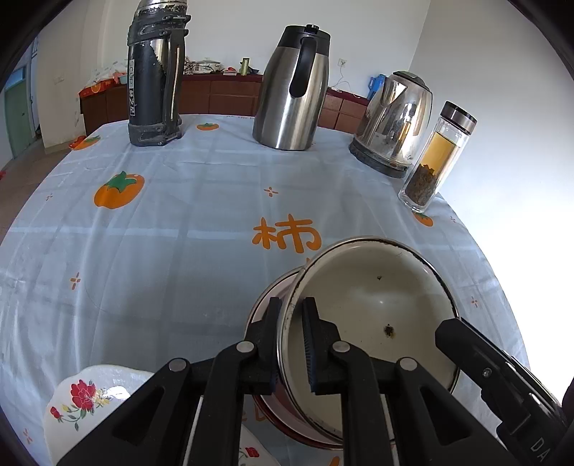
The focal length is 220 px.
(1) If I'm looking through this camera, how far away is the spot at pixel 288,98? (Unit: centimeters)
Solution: 33.0 cm
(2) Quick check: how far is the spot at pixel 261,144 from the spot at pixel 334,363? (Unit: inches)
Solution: 16.6 in
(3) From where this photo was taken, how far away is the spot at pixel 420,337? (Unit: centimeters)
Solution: 10.9 cm
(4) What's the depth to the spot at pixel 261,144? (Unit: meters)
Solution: 0.405 m
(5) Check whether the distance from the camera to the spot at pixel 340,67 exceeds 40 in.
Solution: Yes
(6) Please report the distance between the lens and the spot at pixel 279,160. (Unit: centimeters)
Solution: 37.0 cm
